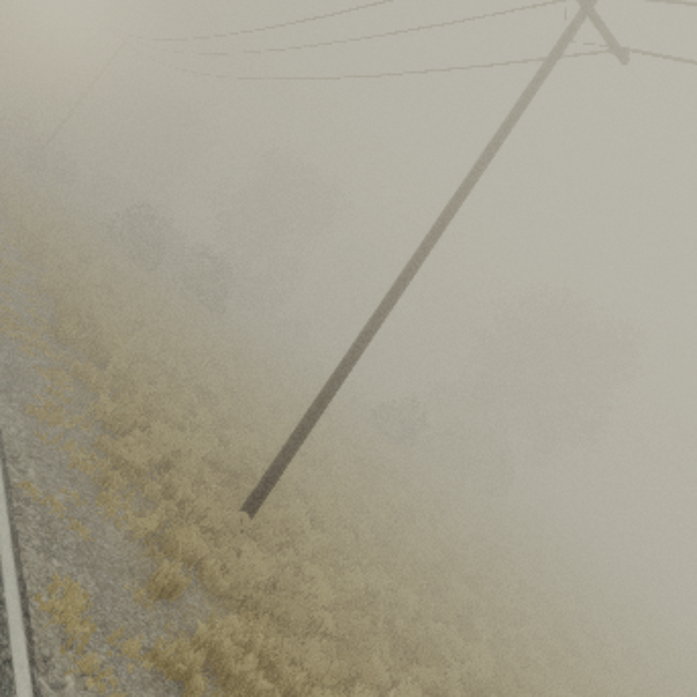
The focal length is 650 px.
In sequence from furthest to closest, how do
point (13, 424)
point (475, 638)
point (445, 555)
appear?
point (445, 555) → point (475, 638) → point (13, 424)

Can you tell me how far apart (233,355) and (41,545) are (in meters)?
18.9

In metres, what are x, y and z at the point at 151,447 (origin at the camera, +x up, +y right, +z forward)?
(-1.80, -3.78, 12.68)

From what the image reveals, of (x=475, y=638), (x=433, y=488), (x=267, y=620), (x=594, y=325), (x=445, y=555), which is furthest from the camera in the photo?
(x=594, y=325)

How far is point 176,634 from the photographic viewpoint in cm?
861

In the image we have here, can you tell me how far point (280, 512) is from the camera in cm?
1432

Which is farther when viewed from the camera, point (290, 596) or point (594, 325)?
point (594, 325)

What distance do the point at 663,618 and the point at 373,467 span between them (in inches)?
867

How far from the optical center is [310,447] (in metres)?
21.7

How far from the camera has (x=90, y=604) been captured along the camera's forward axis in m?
7.82

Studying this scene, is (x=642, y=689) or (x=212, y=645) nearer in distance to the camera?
(x=212, y=645)

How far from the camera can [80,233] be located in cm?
3232

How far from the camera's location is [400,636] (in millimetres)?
12891

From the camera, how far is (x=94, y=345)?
17.1 metres

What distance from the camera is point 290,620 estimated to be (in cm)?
1033

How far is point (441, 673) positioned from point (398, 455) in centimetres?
2140

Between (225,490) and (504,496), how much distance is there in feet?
111

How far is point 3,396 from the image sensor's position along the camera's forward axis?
11.0m

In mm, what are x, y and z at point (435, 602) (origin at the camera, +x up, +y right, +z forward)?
(-5379, 1828, 15521)

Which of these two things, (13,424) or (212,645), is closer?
(212,645)

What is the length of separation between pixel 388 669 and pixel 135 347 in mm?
11079

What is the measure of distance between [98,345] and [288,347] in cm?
2947
